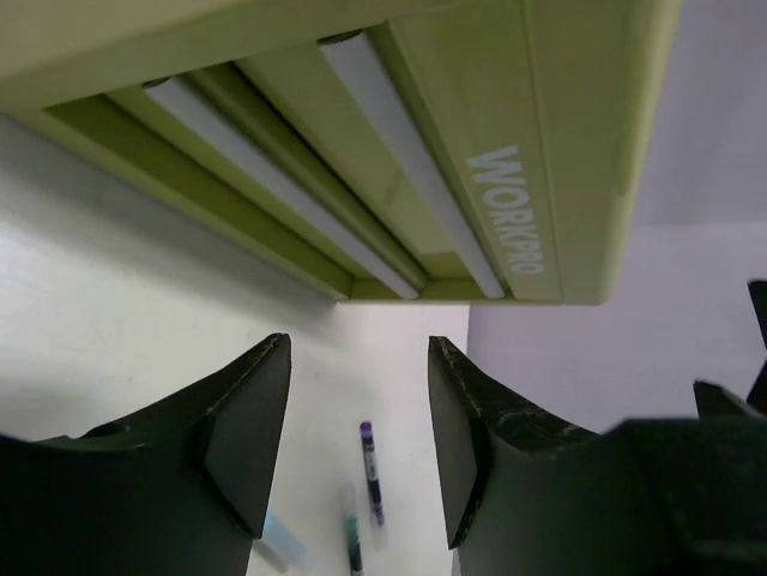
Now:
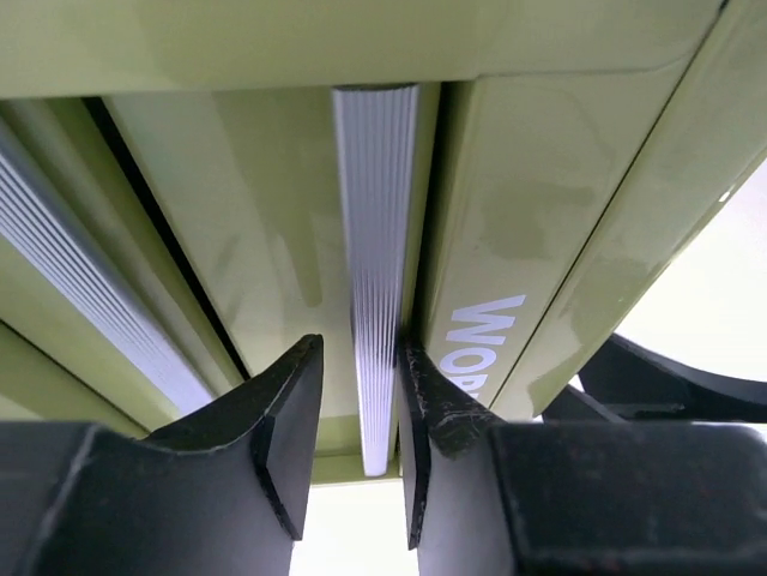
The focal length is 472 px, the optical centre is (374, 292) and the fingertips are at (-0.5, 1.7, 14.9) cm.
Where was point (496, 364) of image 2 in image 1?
[533, 201]
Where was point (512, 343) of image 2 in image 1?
[534, 184]
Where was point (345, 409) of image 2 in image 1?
[441, 247]
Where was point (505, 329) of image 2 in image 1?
[519, 172]
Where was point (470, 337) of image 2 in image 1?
[495, 179]
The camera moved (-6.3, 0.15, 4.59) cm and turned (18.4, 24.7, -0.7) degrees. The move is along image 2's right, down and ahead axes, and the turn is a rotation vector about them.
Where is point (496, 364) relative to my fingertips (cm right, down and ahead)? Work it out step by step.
In image 1: (533, 201)
Lens distortion: small
With the camera's turn undone = (533, 201) rotated by (-18.4, -24.7, 0.7) degrees = (322, 358)
Shift in x = 322 - 496 = -174 px
Pixels from centre = 322 - 374 = -52 px
Depth = (focal length × move right - pixels from centre × move ahead) / shift = (472 × (-6.3) - (-52) × 4.59) / (-174) = (-2973.6 - (-238.68)) / (-174) = -2734.92 / (-174) = 15.7 cm
Right of the camera = (x - centre x) × depth / focal length = (496 - 374) × 15.7 / 472 = 4.1 cm
Down from the camera = (y - centre y) × depth / focal length = (364 - 292) × 15.7 / 472 = 2.4 cm
Offset = (right, down, depth) - fingertips = (4.1, 2.4, 15.7) - (-0.5, 1.7, 14.9) = (4.6, 0.7, 0.8) cm
Between the fingers? maybe
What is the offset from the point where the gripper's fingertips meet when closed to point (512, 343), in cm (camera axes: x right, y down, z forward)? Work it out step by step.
In image 1: (534, 184)
Lens distortion: small
With the camera's turn undone = (534, 184) rotated by (-18.4, -24.7, 0.7) degrees = (322, 342)
Shift in x = 322 - 512 = -190 px
Pixels from centre = 322 - 374 = -52 px
Depth = (focal length × move right - pixels from centre × move ahead) / shift = (472 × (-6.3) - (-52) × 4.59) / (-190) = (-2973.6 - (-238.68)) / (-190) = -2734.92 / (-190) = 14.4 cm
Right of the camera = (x - centre x) × depth / focal length = (512 - 374) × 14.4 / 472 = 4.2 cm
Down from the camera = (y - centre y) × depth / focal length = (343 - 292) × 14.4 / 472 = 1.6 cm
Offset = (right, down, depth) - fingertips = (4.2, 1.6, 14.4) - (-0.5, 1.7, 14.9) = (4.7, -0.1, -0.5) cm
Between the fingers? maybe
